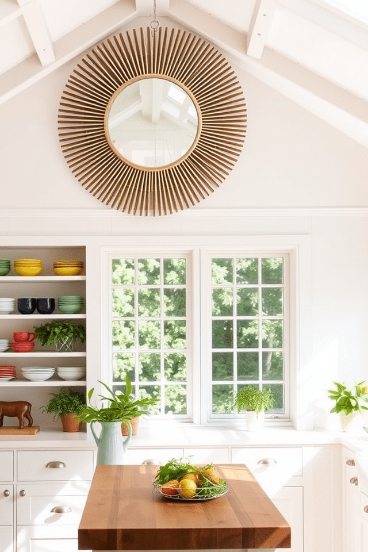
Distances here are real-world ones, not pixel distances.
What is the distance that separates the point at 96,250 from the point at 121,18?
132 centimetres

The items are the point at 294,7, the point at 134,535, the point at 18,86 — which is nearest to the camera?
the point at 134,535

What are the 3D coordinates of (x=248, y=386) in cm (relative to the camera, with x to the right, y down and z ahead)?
(41, 70, 463)

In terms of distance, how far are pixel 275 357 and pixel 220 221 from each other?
940 mm

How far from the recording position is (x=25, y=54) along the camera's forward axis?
415 centimetres

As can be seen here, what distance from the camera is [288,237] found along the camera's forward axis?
4536 millimetres

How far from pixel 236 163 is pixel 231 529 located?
8.62 feet

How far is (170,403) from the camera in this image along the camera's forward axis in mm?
4626

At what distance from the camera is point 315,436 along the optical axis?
4.24 m

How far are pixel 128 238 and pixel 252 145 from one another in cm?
95

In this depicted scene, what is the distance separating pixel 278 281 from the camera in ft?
15.5

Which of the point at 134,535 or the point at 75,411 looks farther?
the point at 75,411

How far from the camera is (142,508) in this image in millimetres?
2674

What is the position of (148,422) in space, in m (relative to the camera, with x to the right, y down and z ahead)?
(-0.23, 0.92, 4.56)

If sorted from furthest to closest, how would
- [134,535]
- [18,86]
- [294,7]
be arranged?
[18,86], [294,7], [134,535]

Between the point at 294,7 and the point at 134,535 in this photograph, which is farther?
the point at 294,7

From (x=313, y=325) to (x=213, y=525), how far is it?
7.44 feet

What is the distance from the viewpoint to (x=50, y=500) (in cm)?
402

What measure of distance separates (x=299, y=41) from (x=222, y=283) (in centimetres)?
154

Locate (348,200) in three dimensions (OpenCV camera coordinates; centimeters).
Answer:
(100, -45, 458)

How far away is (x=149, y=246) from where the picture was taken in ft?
14.7

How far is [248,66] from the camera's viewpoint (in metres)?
4.56

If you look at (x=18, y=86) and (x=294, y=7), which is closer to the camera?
(x=294, y=7)
